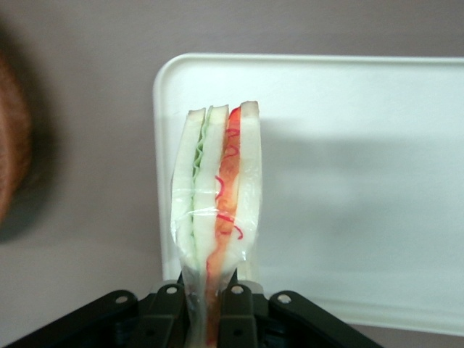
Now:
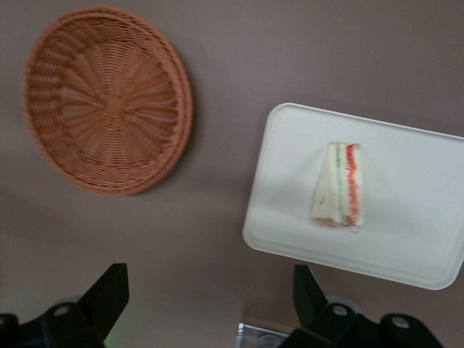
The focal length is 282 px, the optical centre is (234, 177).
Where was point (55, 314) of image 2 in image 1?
on the gripper
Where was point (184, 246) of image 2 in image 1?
hidden
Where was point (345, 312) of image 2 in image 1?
on the gripper
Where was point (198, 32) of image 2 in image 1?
out of view
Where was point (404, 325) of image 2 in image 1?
on the gripper
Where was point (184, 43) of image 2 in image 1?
out of view
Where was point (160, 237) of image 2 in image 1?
[58, 297]
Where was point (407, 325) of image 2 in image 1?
on the gripper
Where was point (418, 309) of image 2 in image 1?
out of view
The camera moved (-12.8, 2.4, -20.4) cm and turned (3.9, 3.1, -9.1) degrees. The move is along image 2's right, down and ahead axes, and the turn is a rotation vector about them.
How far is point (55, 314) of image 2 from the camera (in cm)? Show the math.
In image 1: it moves with the camera, so can't triangulate
Estimated depth ≈ 10.1 cm
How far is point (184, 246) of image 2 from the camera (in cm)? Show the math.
In image 1: hidden, so can't triangulate
Estimated depth ≈ 54.1 cm
